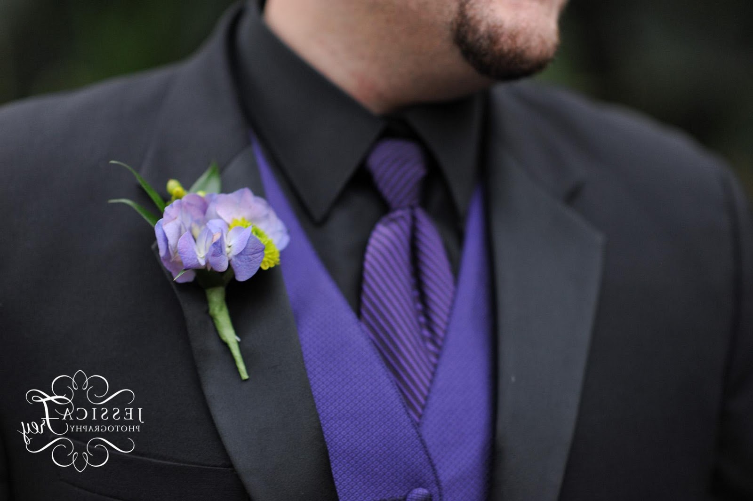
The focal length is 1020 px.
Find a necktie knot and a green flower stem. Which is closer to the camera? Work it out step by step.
Necktie knot: pixel (397, 170), depth ≈ 67.7 cm
Green flower stem: pixel (225, 325), depth ≈ 58.5 cm
Compare the depths: 58.5 < 67.7
Closer to the camera: green flower stem
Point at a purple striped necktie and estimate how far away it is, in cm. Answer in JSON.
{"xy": [406, 274], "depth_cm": 65.4}
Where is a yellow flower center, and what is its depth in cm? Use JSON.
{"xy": [264, 240], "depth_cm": 58.7}
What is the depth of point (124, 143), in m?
0.661
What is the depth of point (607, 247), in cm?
72.0
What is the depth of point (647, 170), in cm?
78.7
